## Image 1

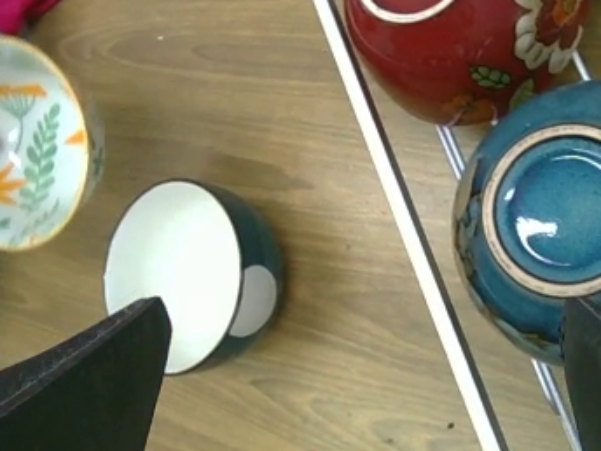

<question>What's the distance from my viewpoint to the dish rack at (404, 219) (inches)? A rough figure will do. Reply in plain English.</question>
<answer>11 inches from the camera.</answer>
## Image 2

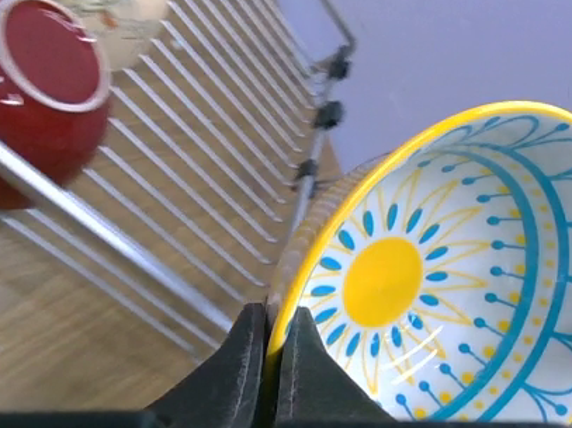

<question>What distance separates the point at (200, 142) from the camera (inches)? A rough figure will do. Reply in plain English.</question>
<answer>About 20 inches from the camera.</answer>
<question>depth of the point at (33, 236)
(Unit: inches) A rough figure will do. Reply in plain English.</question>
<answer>Maybe 14 inches.</answer>
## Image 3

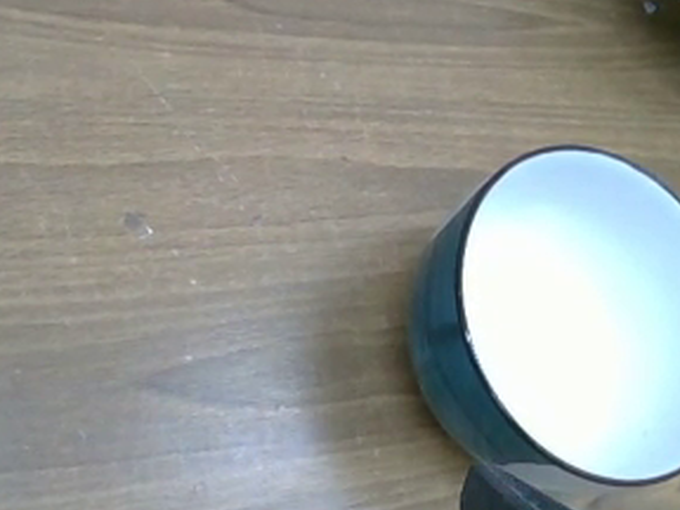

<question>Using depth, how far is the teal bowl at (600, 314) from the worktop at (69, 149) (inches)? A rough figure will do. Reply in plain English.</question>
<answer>roughly 8 inches</answer>
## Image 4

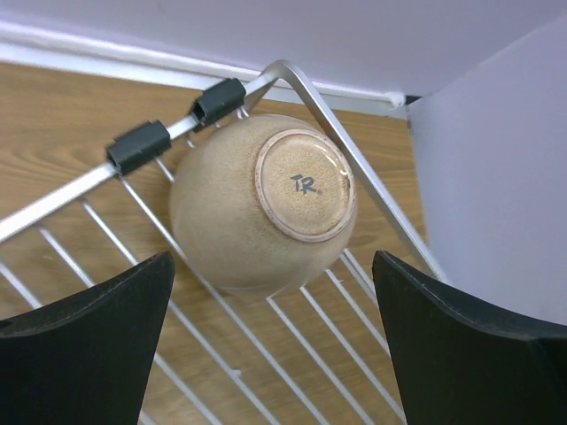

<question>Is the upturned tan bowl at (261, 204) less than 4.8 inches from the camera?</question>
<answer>No</answer>
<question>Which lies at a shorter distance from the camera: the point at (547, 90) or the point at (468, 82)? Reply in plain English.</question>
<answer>Should be the point at (547, 90).</answer>
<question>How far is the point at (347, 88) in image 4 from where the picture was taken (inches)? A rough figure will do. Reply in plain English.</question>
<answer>It's 14 inches away.</answer>
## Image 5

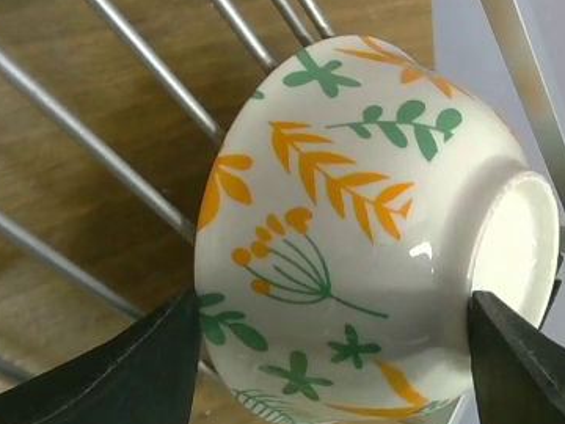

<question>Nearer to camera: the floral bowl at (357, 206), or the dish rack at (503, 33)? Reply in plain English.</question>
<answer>The nearer one is the floral bowl.</answer>
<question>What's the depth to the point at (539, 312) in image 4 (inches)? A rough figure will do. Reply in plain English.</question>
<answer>That's 12 inches.</answer>
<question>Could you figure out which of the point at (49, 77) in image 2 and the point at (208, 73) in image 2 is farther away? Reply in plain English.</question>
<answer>The point at (208, 73) in image 2 is further.</answer>
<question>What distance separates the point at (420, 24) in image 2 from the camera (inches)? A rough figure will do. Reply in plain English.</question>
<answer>About 26 inches.</answer>
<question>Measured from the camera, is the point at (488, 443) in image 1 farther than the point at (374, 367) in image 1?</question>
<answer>No</answer>
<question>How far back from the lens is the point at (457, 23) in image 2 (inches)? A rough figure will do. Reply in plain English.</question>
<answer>The camera is 26 inches from the point at (457, 23) in image 2.</answer>
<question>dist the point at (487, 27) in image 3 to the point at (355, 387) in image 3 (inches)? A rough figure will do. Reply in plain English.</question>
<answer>About 7 inches, straight-line.</answer>
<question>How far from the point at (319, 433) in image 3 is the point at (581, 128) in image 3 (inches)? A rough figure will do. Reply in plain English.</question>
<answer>They're about 7 inches apart.</answer>
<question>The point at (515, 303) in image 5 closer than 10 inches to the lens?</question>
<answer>Yes</answer>
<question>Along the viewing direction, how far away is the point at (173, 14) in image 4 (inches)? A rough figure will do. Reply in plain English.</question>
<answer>10 inches.</answer>
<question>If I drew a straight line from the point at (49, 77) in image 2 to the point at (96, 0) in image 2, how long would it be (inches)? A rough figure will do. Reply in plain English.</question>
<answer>Around 4 inches.</answer>
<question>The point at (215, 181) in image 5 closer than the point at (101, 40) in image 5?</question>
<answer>Yes</answer>
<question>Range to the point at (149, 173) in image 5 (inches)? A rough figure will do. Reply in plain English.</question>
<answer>8 inches from the camera.</answer>
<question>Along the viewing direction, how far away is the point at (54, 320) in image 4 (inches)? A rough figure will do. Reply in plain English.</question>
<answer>3 inches, roughly.</answer>
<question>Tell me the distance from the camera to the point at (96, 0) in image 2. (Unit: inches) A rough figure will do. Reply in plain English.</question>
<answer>About 13 inches.</answer>
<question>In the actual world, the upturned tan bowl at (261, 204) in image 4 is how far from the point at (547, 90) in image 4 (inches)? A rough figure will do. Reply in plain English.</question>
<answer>About 12 inches, straight-line.</answer>
